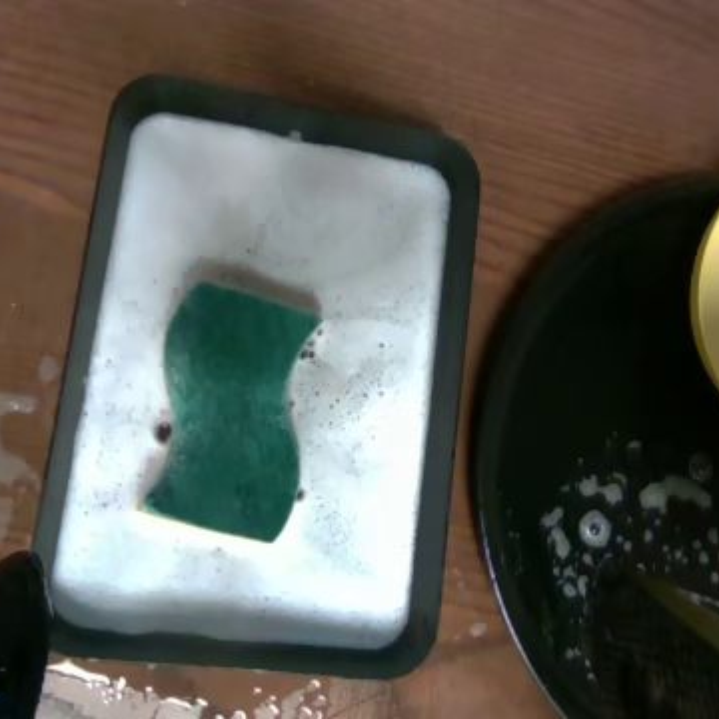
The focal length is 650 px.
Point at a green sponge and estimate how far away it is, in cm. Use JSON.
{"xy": [236, 408], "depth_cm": 31.2}
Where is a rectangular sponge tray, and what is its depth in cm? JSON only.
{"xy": [458, 300], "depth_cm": 35.4}
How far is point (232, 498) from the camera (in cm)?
30.7
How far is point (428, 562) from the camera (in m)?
0.33
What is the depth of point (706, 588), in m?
0.37
